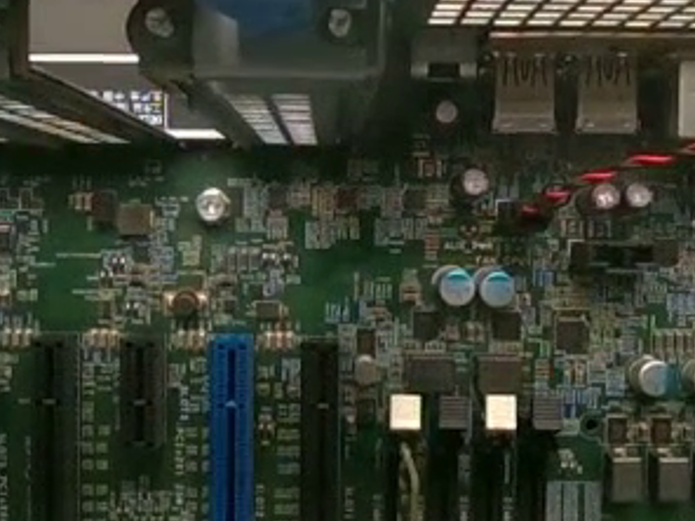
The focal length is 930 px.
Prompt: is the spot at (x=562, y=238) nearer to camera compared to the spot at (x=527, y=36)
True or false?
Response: False

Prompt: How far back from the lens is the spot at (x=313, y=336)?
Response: 8.5 inches

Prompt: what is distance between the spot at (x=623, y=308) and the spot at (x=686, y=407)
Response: 1.1 inches

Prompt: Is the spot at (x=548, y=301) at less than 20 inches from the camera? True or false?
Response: True

